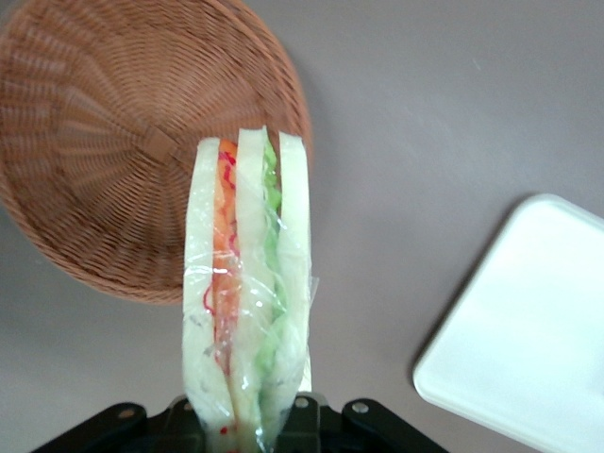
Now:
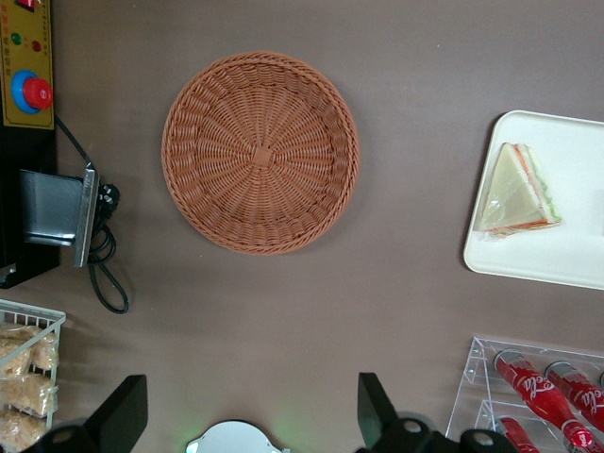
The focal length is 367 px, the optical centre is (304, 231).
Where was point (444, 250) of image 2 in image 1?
[392, 355]
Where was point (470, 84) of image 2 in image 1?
[502, 138]
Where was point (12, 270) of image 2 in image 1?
out of view
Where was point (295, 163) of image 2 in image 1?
hidden
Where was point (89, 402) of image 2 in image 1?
out of view
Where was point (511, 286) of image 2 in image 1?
[463, 424]
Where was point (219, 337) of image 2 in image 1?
[41, 381]
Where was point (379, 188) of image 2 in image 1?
[327, 245]
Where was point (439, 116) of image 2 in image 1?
[443, 170]
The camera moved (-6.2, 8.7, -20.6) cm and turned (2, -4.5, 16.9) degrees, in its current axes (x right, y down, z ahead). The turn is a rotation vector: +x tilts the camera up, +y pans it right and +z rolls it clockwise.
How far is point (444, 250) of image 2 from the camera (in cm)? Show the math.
Same point in image 1: (392, 355)
Lens distortion: small
With the camera's turn undone = (392, 355) rotated by (-2, 4.5, -16.9) degrees = (460, 336)
Parallax in y = 336 - 250 = 86 px
Pixels from centre = 336 - 231 = 105 px
Depth = (focal length * move down - pixels from centre * move ahead) / parallax = (367 * 8.7 - 105 * (-20.6)) / 86 = (3192.9 - (-2163)) / 86 = 5355.9 / 86 = 62.3 cm
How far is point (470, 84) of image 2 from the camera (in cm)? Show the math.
Same point in image 1: (502, 138)
Lens distortion: small
With the camera's turn undone = (502, 138) rotated by (-2, 4.5, -16.9) degrees = (502, 88)
Parallax in x = 502 - 470 = 32 px
Pixels from centre = 502 - 304 = 198 px
Depth = (focal length * move right - pixels from centre * move ahead) / parallax = (367 * (-6.2) - 198 * (-20.6)) / 32 = (-2275.4 - (-4078.8)) / 32 = 1803.4 / 32 = 56.4 cm
